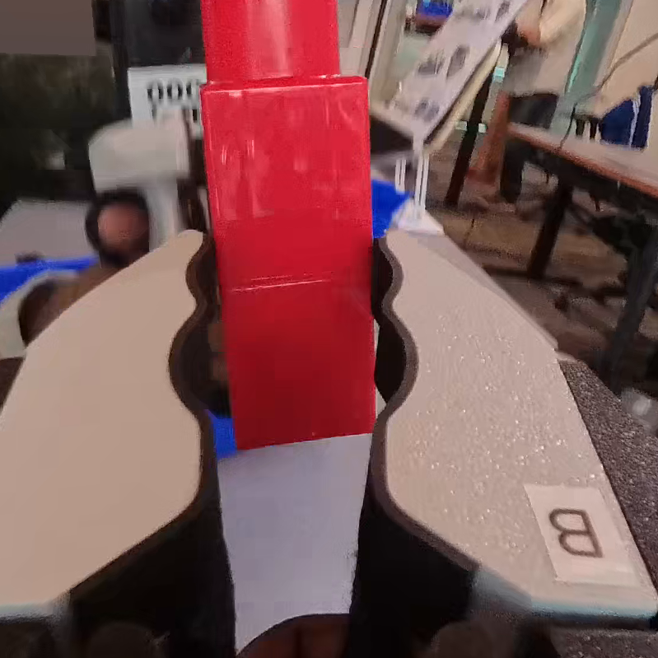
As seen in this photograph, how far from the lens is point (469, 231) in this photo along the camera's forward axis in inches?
166.16

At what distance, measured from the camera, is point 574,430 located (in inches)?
3.34

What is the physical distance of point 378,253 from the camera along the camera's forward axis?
12.0 centimetres

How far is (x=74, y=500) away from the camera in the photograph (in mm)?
73

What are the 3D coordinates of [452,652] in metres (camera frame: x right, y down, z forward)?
(0.011, 0.029, 0.062)

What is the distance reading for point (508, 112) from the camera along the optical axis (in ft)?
15.030

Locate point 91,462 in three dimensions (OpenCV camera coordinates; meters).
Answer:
(-0.028, 0.015, 0.077)

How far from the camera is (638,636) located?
0.214 feet

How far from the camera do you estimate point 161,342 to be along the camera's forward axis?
3.76 inches

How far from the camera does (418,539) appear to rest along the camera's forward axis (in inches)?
2.82

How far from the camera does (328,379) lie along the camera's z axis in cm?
13.3
